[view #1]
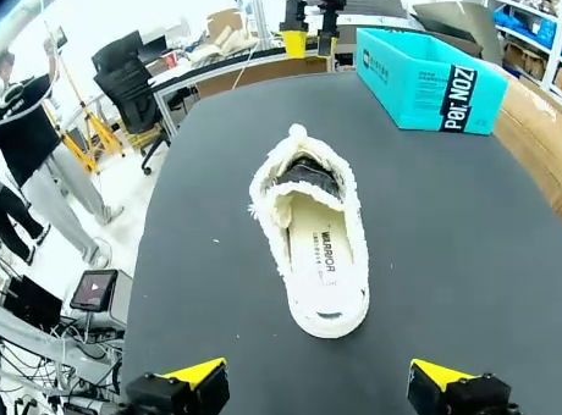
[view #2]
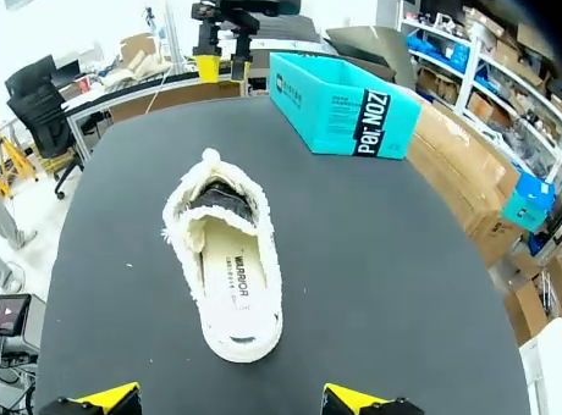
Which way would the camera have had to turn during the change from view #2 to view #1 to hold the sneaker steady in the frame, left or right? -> right
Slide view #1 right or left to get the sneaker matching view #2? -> left
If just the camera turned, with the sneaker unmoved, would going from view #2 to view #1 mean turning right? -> no
